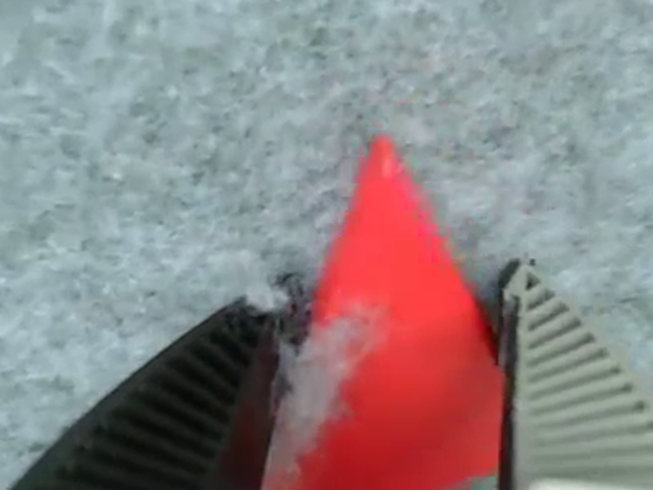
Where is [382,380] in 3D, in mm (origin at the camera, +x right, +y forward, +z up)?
(9, 121, -21)

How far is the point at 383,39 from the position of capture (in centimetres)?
9.2

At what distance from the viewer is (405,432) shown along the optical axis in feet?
0.418

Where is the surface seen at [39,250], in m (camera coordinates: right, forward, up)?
(-0.040, 0.106, -0.001)

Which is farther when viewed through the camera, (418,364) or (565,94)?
(418,364)

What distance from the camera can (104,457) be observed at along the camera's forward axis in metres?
0.088

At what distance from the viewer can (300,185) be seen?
10.4 centimetres

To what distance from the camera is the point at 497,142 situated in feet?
0.338

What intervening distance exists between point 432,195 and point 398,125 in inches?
0.52

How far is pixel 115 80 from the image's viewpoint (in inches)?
3.59

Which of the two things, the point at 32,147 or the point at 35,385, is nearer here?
the point at 32,147

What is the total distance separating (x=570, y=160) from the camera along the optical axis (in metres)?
0.106

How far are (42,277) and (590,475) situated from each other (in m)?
0.076

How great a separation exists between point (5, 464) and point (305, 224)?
7.0 cm

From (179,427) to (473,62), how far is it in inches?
2.30

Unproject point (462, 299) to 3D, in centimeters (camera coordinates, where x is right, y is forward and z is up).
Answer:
(2.1, 11.5, -0.8)

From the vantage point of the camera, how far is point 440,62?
9.5 cm

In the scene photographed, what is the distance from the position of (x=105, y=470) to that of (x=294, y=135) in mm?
46

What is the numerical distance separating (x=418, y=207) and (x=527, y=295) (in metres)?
0.021

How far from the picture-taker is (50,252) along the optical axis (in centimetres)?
10.6
